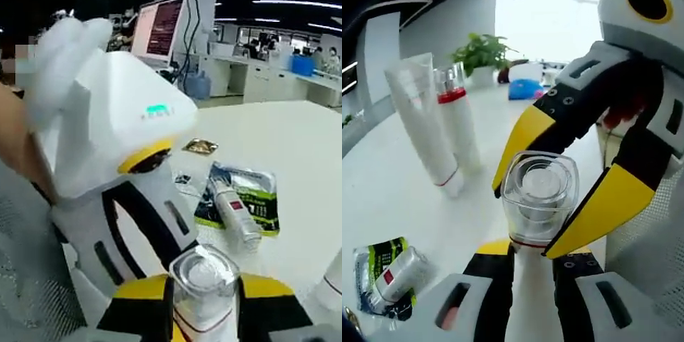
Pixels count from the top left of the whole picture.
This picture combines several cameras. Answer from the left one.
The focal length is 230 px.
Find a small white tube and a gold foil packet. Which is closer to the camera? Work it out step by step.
Small white tube: pixel (233, 208), depth ~ 27.7 cm
Gold foil packet: pixel (199, 146), depth ~ 49.1 cm
Compare the depths: 27.7 < 49.1
Answer: small white tube
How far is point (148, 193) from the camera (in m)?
0.144
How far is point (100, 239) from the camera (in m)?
0.116
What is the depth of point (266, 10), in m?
4.494
